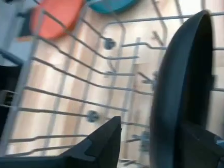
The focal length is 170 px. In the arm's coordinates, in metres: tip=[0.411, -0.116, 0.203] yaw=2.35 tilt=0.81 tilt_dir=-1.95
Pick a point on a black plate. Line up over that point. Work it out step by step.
Black plate: pixel (181, 88)
Going straight down, the gripper lands at: (181, 144)
Offset right in the image ≈ 0.025 m
Offset up in the image ≈ 0.014 m
Image right, in the arm's axes = (cos(yaw), sin(yaw)) = (cos(2.35), sin(2.35)) = (-0.703, 0.711)
Image up, in the arm's axes = (-sin(yaw), cos(yaw)) = (-0.711, -0.703)
Move = offset right * image right + offset up * image up = 0.025 * (-0.703, 0.711) + 0.014 * (-0.711, -0.703) = (-0.028, 0.008) m
New position = tip + move = (0.411, -0.116) + (-0.028, 0.008) = (0.383, -0.108) m
Distance to move = sqrt((-0.028)^2 + 0.008^2) = 0.029 m
Already lined up (within 0.02 m)? 0.029 >= 0.02, so no
